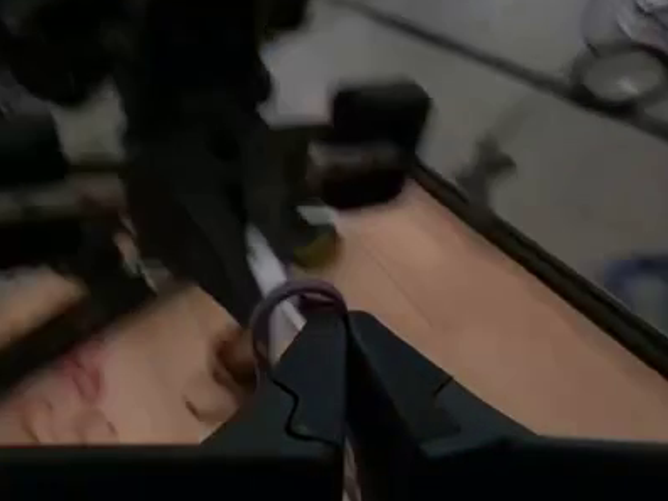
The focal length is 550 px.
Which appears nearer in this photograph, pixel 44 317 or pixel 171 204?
pixel 171 204

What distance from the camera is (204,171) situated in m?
0.192

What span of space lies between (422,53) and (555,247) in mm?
1200

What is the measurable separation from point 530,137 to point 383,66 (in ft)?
2.685

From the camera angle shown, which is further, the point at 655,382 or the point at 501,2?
the point at 501,2

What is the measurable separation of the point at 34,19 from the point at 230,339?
0.366 metres

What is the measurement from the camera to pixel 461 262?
56.3 cm

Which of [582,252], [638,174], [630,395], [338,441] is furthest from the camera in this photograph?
[638,174]

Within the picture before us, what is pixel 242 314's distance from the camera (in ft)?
0.595

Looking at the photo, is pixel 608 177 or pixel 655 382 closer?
pixel 655 382

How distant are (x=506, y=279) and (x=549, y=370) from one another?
100 millimetres

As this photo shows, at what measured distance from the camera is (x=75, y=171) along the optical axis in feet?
0.649

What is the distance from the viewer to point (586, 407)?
1.440 feet

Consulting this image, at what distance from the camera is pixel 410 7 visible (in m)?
2.608

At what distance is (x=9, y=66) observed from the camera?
0.942 feet

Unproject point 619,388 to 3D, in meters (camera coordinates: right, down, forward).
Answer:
(0.218, 0.106, 0.441)

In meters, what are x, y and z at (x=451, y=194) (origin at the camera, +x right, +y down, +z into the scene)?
(0.126, -0.061, 0.614)

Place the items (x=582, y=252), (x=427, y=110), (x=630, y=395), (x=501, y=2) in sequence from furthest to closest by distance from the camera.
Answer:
(x=501, y=2) > (x=582, y=252) > (x=630, y=395) > (x=427, y=110)

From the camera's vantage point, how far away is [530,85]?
1.933 meters

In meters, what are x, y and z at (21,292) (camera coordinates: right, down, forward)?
(-0.435, 0.059, 0.722)

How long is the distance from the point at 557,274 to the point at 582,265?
0.962 meters

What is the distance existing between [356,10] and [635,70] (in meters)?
1.413

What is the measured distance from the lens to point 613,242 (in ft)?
4.623
